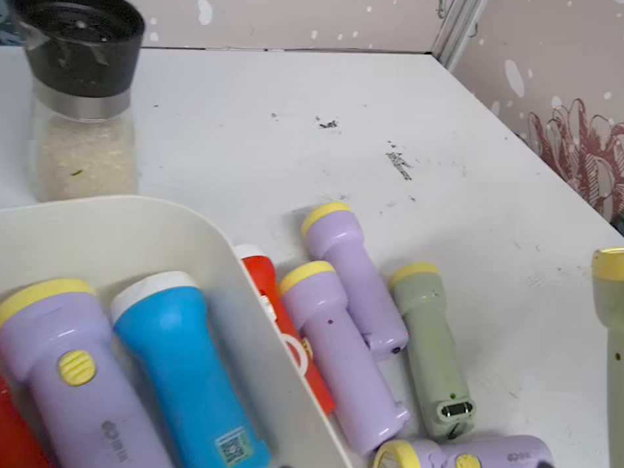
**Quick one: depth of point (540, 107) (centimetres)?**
69.0 cm

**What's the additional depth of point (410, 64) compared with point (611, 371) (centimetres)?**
53.6 cm

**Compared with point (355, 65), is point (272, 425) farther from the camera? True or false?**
false

